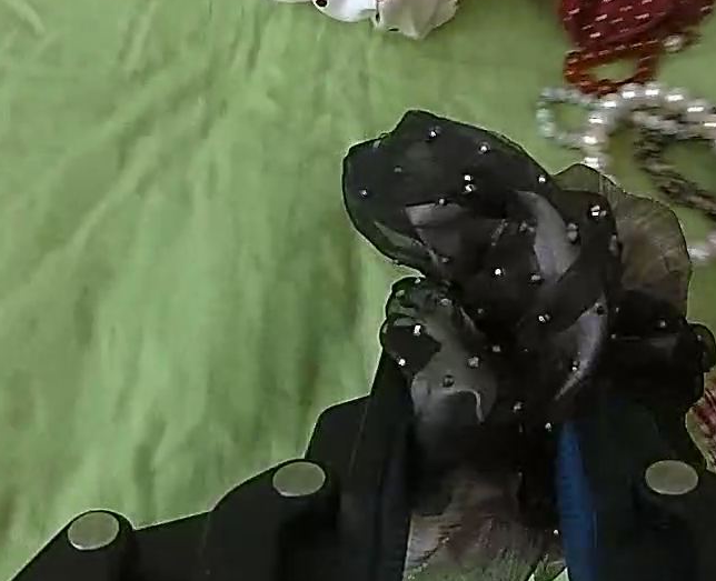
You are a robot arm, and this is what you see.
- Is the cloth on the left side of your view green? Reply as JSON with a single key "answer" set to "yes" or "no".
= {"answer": "yes"}
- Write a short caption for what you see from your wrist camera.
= Gripper with sheer, beaded black fabric
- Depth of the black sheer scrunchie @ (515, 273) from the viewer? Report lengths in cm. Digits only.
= 9.7
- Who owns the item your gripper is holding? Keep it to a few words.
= Can't tell from the photo.
